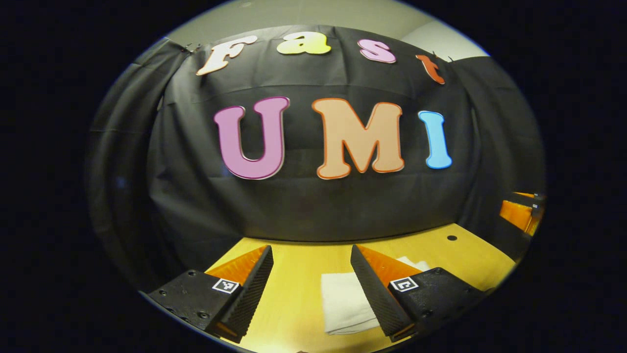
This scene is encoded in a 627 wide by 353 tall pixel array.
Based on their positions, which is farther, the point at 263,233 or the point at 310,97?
the point at 263,233

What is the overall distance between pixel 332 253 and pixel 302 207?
23.6 cm

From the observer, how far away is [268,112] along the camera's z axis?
0.454 metres

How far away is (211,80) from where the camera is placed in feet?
1.382

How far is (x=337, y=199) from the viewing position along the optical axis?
20.89 inches

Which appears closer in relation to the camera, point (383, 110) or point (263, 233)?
point (383, 110)

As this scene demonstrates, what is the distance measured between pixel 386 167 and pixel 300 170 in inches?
11.49

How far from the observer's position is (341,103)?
1.442ft

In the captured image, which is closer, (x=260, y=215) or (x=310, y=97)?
(x=310, y=97)

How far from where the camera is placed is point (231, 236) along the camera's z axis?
0.610 m

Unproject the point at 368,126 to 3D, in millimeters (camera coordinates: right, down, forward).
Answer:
(181, -195, 459)

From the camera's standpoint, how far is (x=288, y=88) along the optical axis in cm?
43.4

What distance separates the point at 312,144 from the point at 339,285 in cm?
49.7

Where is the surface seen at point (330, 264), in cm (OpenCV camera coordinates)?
(6.1, 33.2, 47.0)

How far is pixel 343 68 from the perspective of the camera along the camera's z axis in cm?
40.6

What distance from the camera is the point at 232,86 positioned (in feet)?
1.426

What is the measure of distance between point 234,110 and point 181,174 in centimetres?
38.7

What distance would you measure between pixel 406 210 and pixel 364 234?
20.2 cm

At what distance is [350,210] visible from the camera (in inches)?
21.30

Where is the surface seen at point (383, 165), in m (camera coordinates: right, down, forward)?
(0.241, -0.053, 0.491)

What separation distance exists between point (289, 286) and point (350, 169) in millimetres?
466
